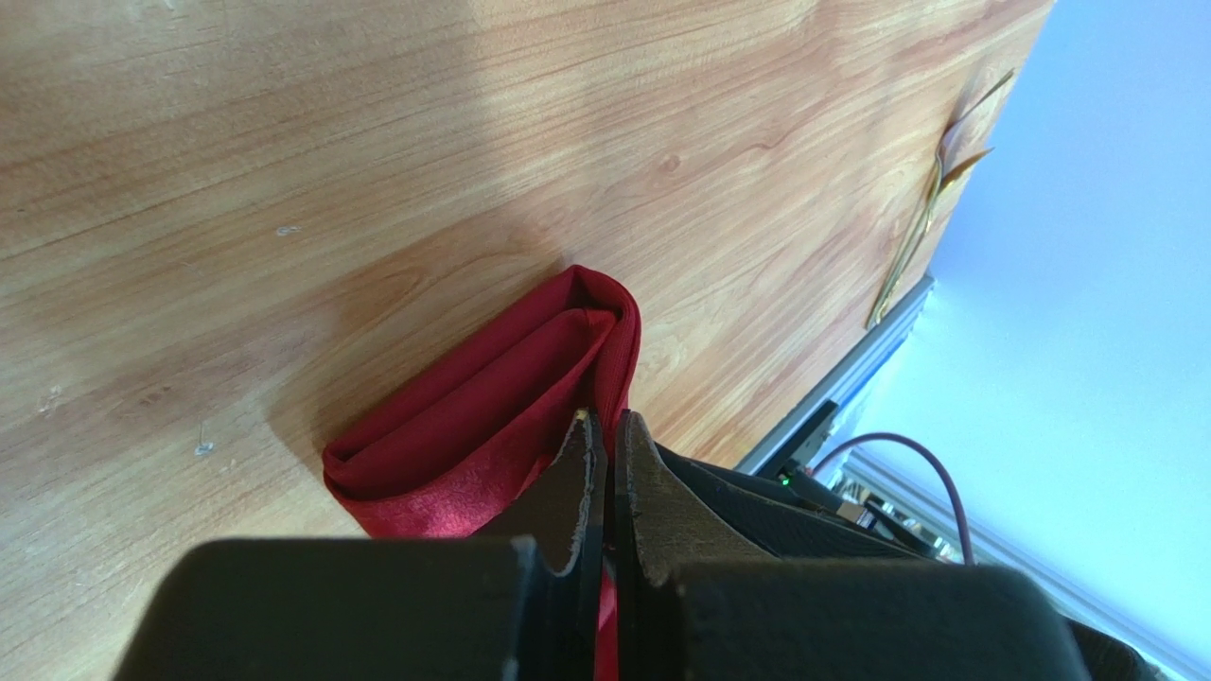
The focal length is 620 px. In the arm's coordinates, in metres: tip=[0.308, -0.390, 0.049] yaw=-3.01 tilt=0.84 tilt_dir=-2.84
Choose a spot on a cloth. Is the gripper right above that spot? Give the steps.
Cloth: at (435, 462)
Spot straight below the gripper: (551, 381)
Error right in the image ≈ -0.034 m
Error up in the image ≈ -0.008 m
Image right, in the arm's axes = (cos(yaw), sin(yaw)) = (cos(-3.01), sin(-3.01)) = (-0.991, -0.131)
Image up, in the arm's axes = (-sin(yaw), cos(yaw)) = (0.131, -0.991)
Move = error right × image right + error up × image up = -0.034 × (-0.991, -0.131) + (-0.008) × (0.131, -0.991) = (0.033, 0.012) m
Goal = tip + move = (0.308, -0.390) + (0.033, 0.012) = (0.341, -0.378) m
Length of the move = √(0.033² + 0.012²) = 0.035 m
Lined up (within 0.02 m)? 0.035 ≥ 0.02, so no
